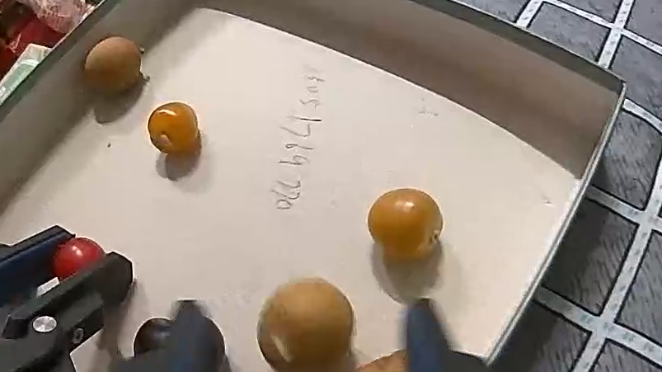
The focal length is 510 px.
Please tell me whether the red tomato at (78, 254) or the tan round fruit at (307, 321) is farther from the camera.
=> red tomato
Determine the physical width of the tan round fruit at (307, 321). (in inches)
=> 1.1
